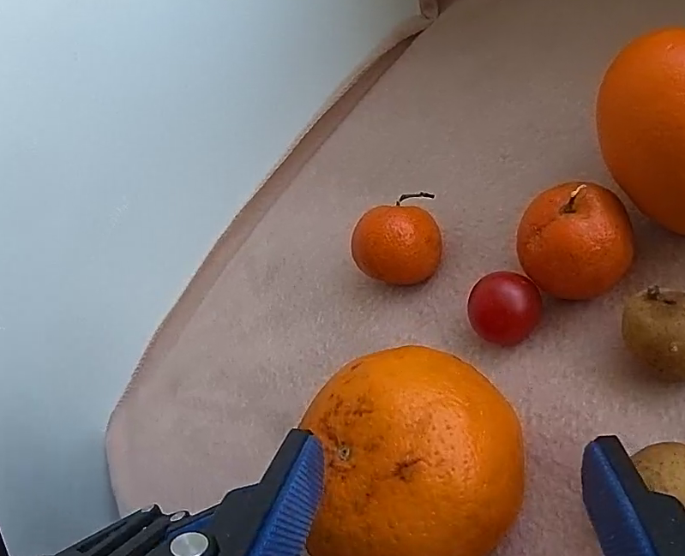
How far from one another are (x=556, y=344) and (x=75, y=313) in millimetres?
277

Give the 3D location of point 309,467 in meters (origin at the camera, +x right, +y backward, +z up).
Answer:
(-0.008, -0.110, -0.041)

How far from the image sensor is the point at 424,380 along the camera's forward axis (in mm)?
134

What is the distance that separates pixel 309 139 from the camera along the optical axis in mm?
343

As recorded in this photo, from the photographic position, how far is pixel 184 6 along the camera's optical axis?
0.272 metres

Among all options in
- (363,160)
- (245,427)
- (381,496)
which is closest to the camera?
(381,496)

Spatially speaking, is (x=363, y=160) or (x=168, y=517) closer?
(x=168, y=517)

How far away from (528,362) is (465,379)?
43 mm

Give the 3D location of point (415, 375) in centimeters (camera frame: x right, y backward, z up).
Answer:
(1.9, -13.6, -2.5)

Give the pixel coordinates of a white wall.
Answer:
(15,68)

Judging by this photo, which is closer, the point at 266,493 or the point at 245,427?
the point at 266,493

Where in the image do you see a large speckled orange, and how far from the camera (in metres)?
(418, 467), 0.120 metres

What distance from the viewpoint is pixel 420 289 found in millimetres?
217

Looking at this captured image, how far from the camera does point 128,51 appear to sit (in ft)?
0.875

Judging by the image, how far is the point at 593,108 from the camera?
0.211 meters

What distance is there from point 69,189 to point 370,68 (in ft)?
0.689

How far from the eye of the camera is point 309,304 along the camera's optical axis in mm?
255

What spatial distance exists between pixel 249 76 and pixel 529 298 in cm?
23.0

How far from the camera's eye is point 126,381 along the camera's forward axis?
337 millimetres

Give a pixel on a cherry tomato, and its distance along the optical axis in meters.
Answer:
(504, 306), 0.169 meters
